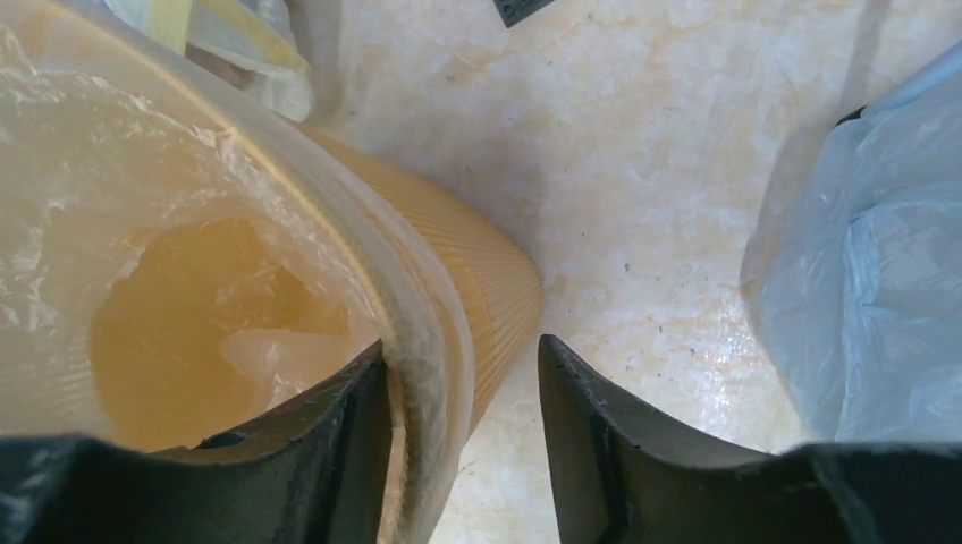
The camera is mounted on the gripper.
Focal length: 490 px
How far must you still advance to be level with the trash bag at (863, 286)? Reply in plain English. The gripper's remaining advance to be level with the trash bag at (863, 286) is 120 mm.
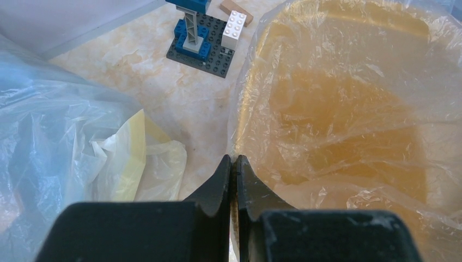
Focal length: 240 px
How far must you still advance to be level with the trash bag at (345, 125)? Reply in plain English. The gripper's remaining advance to be level with the trash bag at (345, 125) is 83 mm.
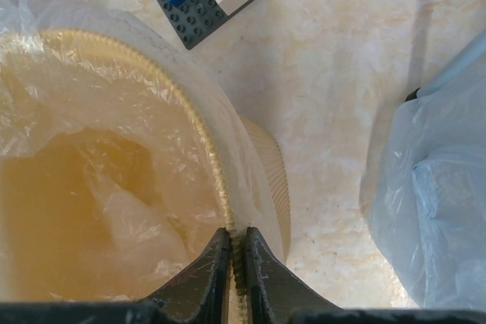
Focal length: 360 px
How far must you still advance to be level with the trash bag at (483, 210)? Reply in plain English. The gripper's remaining advance to be level with the trash bag at (483, 210) is 80 mm.
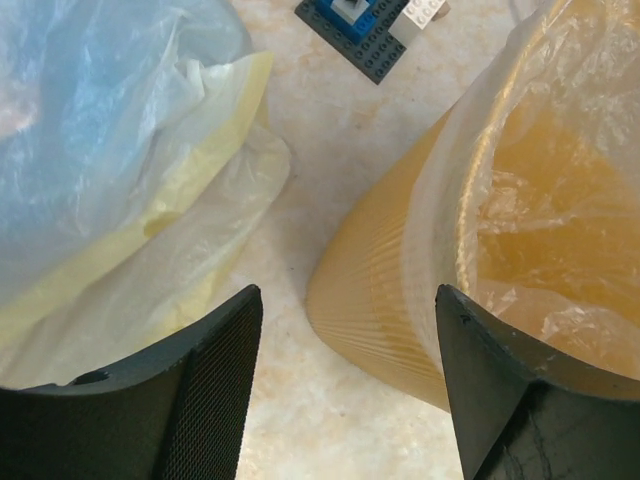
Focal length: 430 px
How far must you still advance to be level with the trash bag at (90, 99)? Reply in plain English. The gripper's remaining advance to be level with the trash bag at (90, 99) is 142 mm.
